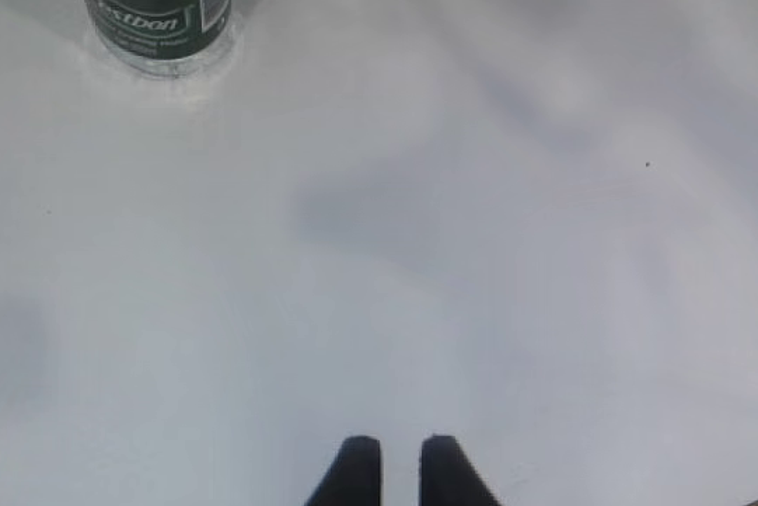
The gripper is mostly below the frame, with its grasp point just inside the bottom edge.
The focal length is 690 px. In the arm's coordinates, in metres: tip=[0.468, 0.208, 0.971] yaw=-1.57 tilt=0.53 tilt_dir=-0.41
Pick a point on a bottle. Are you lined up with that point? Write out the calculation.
Bottle: at (168, 34)
Spot straight below the gripper: (294, 424)
Error right in the picture ≈ -0.057 m
Error up in the picture ≈ 0.153 m
Picture right, in the arm's axes = (cos(yaw), sin(yaw)) = (cos(-1.57), sin(-1.57)) = (0.001, -1.000)
Picture up, in the arm's axes = (-sin(yaw), cos(yaw)) = (1.000, 0.001)
Move = error right × picture right + error up × picture up = -0.057 × (0.001, -1.000) + 0.153 × (1.000, 0.001) = (0.153, 0.057) m
New position = tip + move = (0.468, 0.208) + (0.153, 0.057) = (0.621, 0.265) m
Length of the move = √(0.153² + 0.057²) = 0.163 m
Lined up (within 0.02 m)? 0.163 ≥ 0.02, so no
